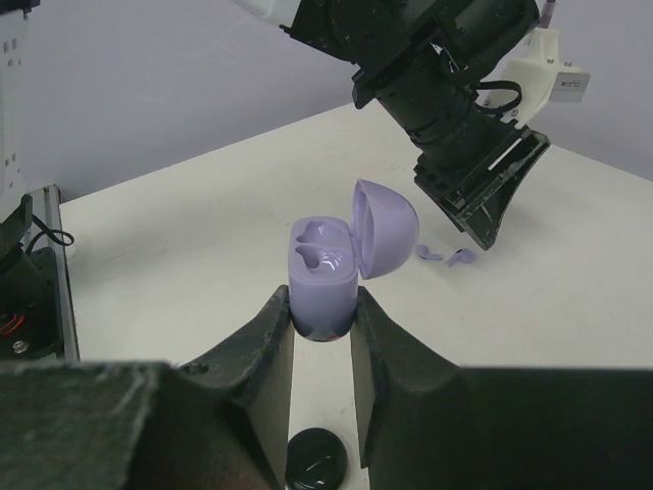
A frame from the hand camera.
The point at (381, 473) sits 7.5 cm from the camera.
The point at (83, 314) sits 44.1 cm from the camera.
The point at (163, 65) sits 68.7 cm from the camera.
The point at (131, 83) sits 67.5 cm from the camera.
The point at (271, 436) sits 8.5 cm from the camera.
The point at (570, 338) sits 35.5 cm from the camera.
